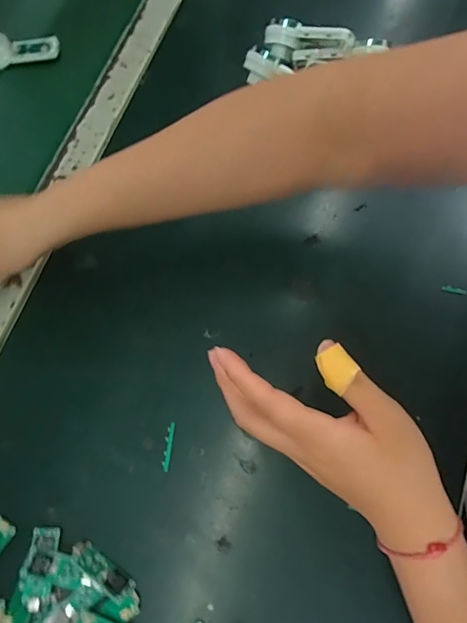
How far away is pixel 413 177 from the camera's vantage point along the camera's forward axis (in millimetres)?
246

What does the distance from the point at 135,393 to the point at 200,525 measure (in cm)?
12.0

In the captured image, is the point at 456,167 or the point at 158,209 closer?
the point at 456,167

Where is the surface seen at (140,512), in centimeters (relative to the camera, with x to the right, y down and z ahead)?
(-7.2, 15.7, 30.0)

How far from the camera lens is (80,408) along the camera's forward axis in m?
0.337

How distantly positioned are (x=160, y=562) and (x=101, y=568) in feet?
0.138

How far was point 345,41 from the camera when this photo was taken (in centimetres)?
39.4

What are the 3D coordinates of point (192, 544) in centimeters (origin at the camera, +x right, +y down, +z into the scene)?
(-3.1, 17.6, 28.8)

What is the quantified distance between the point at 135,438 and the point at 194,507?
73 mm

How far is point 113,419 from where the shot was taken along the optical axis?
33.1cm

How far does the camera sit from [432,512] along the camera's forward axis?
211 mm

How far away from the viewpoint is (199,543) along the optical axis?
0.288 metres

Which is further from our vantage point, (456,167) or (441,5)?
(441,5)

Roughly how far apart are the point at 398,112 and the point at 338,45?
22.3cm

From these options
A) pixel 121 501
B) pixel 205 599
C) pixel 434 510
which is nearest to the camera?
pixel 434 510

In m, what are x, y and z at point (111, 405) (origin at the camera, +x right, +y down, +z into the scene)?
(-0.104, 0.081, 0.337)

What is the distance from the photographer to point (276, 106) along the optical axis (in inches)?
10.12

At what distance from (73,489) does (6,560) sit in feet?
0.221

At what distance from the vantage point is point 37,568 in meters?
0.277

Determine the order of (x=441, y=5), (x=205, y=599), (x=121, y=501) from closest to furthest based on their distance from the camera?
(x=205, y=599) → (x=121, y=501) → (x=441, y=5)

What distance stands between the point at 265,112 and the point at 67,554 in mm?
339

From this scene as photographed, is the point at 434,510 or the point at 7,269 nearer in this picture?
the point at 434,510

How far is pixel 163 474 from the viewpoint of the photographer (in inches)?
12.13
